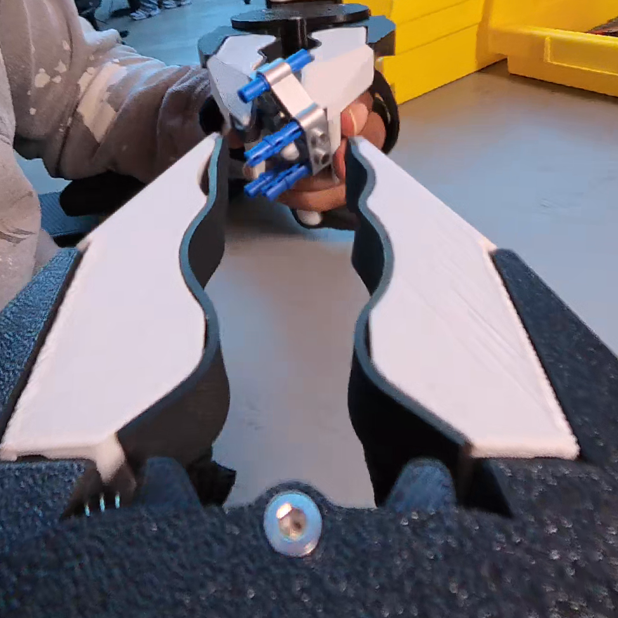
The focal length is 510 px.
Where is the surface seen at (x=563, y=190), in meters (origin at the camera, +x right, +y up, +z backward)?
(0.162, 0.078, -0.321)

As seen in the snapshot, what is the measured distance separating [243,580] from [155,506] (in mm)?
14

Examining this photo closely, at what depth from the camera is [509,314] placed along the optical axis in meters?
0.084

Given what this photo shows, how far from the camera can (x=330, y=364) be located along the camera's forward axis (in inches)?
10.10

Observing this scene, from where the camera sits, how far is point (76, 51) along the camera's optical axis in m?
0.362

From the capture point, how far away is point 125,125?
1.220ft

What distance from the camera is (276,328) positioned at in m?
0.279

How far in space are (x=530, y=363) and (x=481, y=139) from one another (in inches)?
13.96

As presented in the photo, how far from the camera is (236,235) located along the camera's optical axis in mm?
349

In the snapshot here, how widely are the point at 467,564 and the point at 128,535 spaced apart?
33 mm

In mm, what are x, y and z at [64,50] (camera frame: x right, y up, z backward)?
(-187, 198, -351)

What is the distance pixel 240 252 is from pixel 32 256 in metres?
0.122

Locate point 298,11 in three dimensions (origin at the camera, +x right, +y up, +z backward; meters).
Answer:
(-0.005, 0.155, -0.239)

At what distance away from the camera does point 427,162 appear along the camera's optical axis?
0.374m

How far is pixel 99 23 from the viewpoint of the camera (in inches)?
163.92

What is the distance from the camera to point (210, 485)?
21.8cm
